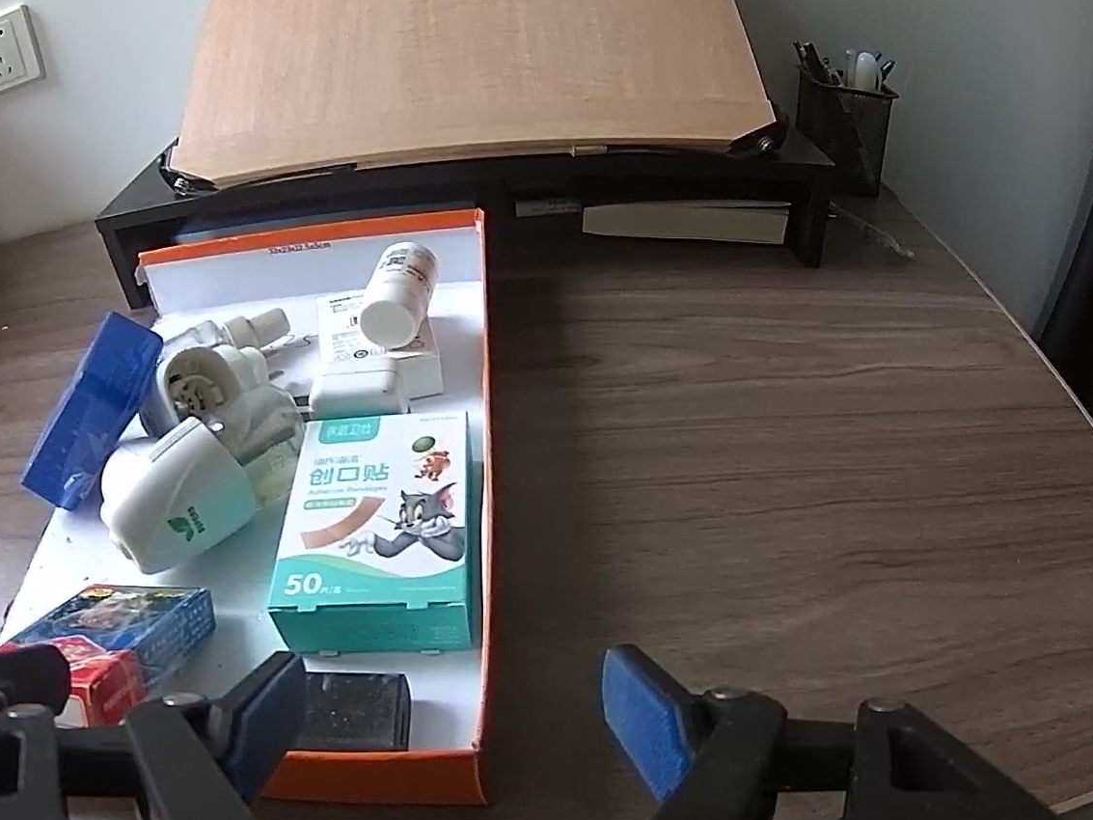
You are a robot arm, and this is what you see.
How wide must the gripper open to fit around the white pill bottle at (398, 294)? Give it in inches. 1.3
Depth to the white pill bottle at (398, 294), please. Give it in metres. 0.326
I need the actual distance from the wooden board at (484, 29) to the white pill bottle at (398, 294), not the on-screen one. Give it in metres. 0.232
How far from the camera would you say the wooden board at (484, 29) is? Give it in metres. 0.405
